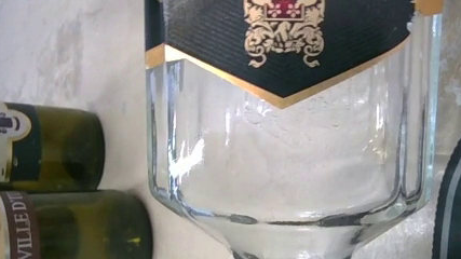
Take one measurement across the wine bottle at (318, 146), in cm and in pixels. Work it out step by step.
Physical size ~ 6.3 cm
Opposite edges: (148, 146), (433, 146)
Size in the image = 433 - 148 = 285 px
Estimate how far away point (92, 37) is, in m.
0.409
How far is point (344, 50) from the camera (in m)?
0.089
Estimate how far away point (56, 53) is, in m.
0.476
